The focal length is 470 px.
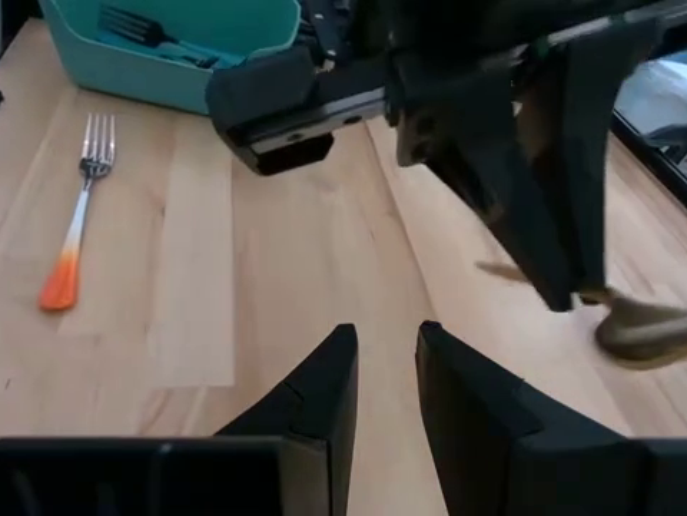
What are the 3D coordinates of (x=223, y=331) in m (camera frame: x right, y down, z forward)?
(-0.070, 0.043, 0.273)

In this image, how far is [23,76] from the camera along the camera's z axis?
39.3 centimetres

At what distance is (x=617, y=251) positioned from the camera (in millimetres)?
440

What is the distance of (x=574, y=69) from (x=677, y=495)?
0.124 metres

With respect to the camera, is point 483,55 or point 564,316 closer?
point 483,55

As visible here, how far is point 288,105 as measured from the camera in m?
0.130

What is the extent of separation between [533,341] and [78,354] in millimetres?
289

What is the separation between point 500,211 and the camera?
14.3cm

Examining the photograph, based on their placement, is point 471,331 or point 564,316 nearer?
point 471,331

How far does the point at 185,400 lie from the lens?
0.239 m

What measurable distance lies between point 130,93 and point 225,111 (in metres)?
0.318

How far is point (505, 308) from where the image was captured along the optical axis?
0.347 metres

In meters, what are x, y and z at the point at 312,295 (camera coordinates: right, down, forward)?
(-0.020, 0.025, 0.308)

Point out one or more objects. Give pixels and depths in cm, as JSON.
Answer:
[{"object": "orange-handled fork", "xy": [80, 215], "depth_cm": 30.3}, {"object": "teal bin", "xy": [202, 42], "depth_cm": 47.9}]

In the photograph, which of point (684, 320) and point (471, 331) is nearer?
point (684, 320)

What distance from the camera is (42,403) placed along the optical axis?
8.70 inches

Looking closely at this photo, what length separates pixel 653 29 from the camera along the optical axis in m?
0.126

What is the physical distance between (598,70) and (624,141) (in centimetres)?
59.7
